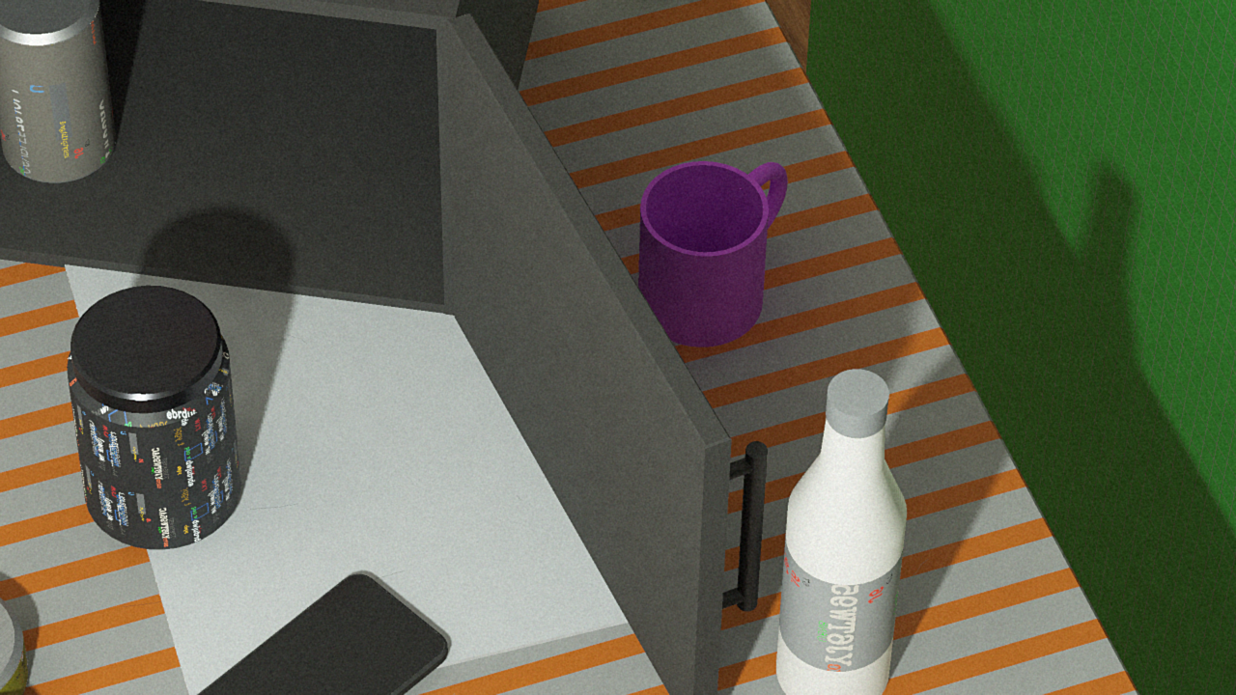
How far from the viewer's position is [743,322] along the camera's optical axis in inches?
89.85

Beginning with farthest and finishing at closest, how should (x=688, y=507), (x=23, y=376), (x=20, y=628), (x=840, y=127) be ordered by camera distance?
(x=840, y=127)
(x=23, y=376)
(x=20, y=628)
(x=688, y=507)

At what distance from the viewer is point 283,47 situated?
241.8cm

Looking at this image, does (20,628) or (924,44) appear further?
(924,44)

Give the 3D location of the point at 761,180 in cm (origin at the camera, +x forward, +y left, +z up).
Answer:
(227.7, -8.1, 9.4)

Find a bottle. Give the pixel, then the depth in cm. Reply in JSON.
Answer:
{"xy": [843, 552], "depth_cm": 201.6}

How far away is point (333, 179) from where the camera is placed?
2.350 metres

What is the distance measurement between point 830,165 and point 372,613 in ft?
1.389

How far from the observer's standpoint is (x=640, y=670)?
2.140m

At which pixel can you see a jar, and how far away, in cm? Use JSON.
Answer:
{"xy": [154, 417], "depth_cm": 209.6}

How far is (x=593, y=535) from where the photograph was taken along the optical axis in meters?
2.165

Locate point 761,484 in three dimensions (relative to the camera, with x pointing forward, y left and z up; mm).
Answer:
(2014, -72, -68)

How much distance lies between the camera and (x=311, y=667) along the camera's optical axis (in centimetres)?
212.5

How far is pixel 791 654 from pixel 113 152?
0.540 meters

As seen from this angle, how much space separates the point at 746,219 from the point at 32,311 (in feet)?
1.342

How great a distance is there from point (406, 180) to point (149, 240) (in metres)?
0.153

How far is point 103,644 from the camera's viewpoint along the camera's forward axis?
2146mm

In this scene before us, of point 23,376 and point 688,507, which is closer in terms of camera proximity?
point 688,507

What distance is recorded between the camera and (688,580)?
2.025m
